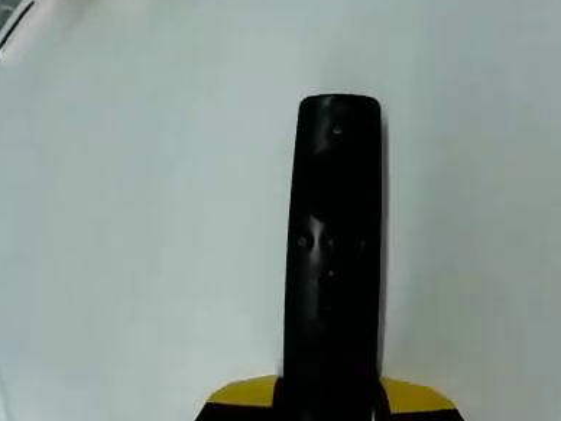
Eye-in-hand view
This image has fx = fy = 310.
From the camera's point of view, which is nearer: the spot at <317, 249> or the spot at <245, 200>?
spot at <317, 249>
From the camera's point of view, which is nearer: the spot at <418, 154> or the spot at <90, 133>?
spot at <418, 154>
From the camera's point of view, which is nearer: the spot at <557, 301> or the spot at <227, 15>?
spot at <557, 301>
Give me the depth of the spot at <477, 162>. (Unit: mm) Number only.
122
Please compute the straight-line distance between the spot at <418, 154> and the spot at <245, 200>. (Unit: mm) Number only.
84
